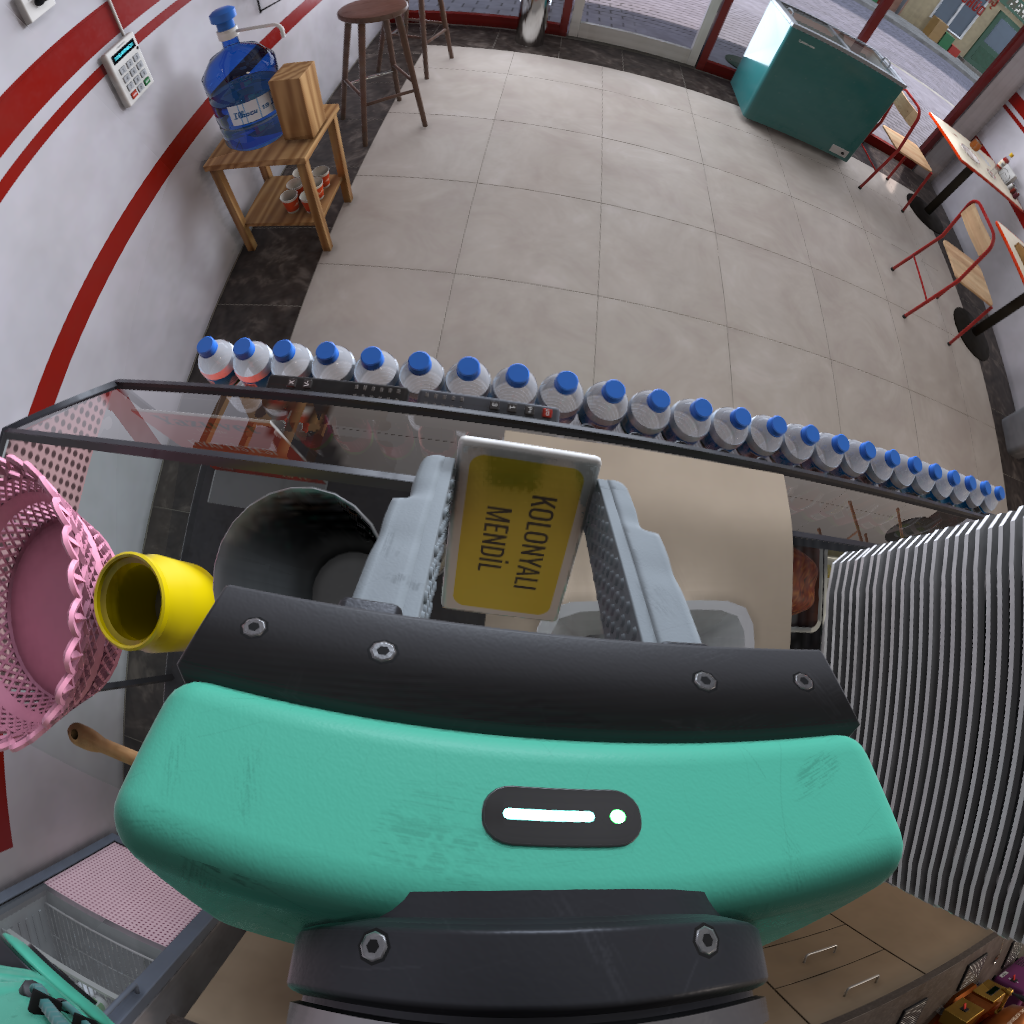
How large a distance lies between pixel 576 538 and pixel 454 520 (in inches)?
1.62

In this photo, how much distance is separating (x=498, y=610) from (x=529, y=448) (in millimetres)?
66

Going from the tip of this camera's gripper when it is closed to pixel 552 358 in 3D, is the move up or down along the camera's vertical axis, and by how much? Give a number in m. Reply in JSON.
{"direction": "up", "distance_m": 0.580}

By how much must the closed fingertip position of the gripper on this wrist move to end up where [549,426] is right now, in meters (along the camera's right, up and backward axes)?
(0.036, 0.083, -0.355)

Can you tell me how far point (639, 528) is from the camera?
0.137m

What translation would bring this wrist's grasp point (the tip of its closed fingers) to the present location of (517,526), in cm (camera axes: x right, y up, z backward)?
(-0.2, -1.1, -0.2)

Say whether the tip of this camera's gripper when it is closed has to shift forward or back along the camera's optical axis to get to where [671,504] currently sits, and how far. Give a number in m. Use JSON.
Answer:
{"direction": "forward", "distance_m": 0.190}

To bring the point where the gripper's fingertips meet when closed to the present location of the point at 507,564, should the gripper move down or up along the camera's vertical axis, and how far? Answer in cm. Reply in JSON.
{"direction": "down", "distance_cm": 2.4}

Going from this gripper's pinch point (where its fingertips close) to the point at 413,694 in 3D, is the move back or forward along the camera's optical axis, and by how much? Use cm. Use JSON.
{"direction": "back", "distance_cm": 10.0}

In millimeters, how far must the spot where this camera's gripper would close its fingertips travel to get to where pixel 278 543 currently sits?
158

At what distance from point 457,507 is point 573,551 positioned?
0.042 meters

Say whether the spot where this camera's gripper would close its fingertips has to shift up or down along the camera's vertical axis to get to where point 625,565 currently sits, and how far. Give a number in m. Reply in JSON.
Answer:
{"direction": "down", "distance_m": 0.019}

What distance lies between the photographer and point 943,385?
2.128m

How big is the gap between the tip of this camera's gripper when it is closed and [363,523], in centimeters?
9.9

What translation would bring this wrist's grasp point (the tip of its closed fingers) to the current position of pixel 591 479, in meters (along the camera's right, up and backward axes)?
(0.022, 0.004, 0.008)

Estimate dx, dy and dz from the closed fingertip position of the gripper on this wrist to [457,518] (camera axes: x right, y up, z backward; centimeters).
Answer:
(-2.1, -0.8, 0.0)

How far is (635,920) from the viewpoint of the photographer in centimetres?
3.6

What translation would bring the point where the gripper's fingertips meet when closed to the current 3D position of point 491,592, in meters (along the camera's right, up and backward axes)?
(-0.011, -0.035, -0.017)

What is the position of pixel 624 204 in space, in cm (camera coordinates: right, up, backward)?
(54.6, 149.3, -209.7)

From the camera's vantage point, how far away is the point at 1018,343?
213.8 centimetres
